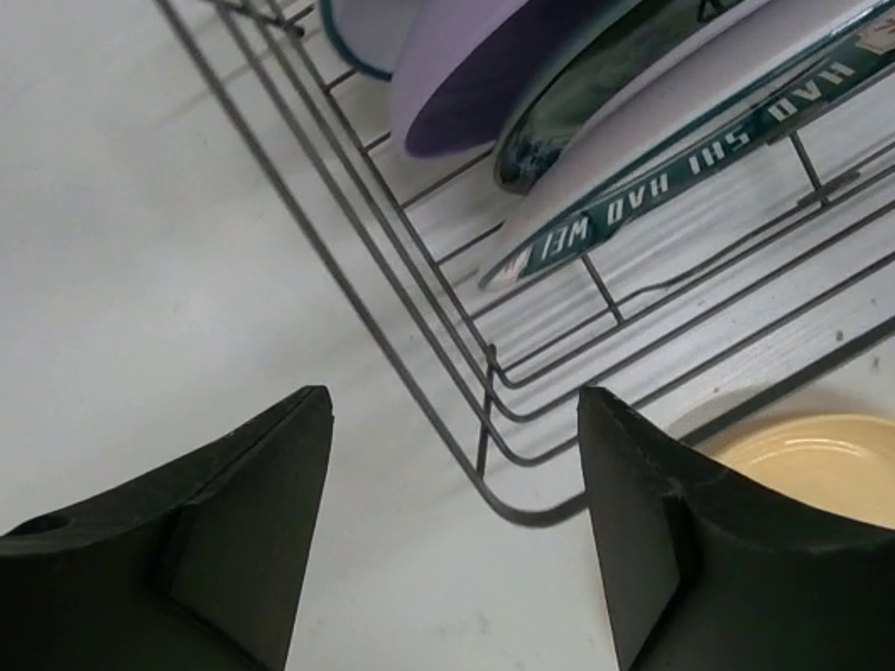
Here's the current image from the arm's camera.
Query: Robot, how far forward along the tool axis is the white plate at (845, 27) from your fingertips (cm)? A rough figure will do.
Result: Approx. 3 cm.
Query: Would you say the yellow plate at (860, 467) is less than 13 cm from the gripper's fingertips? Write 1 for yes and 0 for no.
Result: 0
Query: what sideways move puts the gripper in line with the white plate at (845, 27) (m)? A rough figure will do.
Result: For the white plate at (845, 27): 0.07 m right.
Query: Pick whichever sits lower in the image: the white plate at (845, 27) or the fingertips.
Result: The fingertips are lower in the image.
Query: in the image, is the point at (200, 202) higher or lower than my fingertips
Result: In the image, the point at (200, 202) appears higher than the fingertips.
